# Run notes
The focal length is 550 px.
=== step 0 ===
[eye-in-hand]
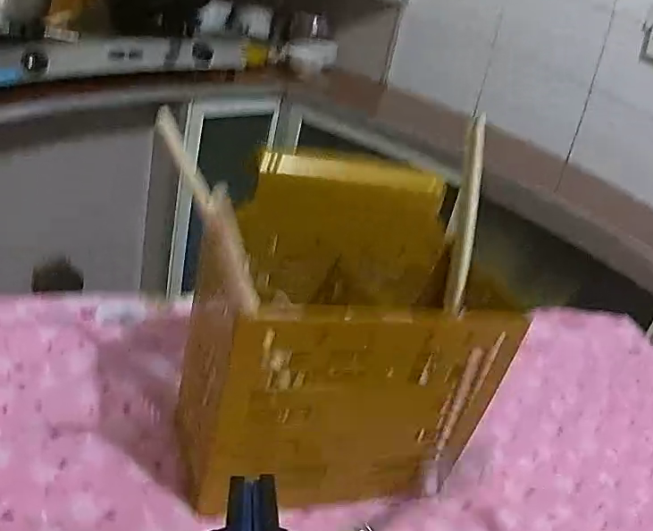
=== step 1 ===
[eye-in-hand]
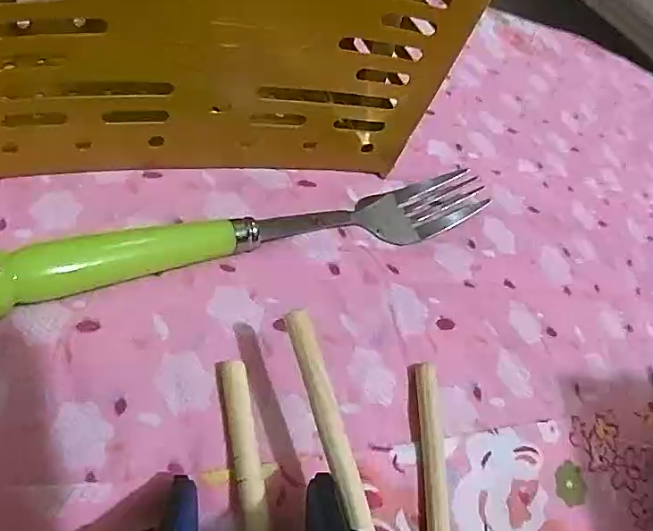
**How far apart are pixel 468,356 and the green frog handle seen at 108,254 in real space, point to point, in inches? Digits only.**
4.4

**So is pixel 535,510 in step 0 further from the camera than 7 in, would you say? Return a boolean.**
true

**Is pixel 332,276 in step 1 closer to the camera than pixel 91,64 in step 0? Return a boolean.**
true

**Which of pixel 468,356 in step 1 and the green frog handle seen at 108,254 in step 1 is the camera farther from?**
pixel 468,356 in step 1

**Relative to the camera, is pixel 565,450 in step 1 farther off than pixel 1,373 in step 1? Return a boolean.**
true

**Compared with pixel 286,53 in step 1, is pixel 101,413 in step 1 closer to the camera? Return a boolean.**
true

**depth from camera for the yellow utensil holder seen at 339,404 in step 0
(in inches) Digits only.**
9.5

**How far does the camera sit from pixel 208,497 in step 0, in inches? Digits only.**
9.8

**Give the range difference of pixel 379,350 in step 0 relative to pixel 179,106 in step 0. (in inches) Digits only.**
-36.1

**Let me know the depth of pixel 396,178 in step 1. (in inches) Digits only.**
8.2

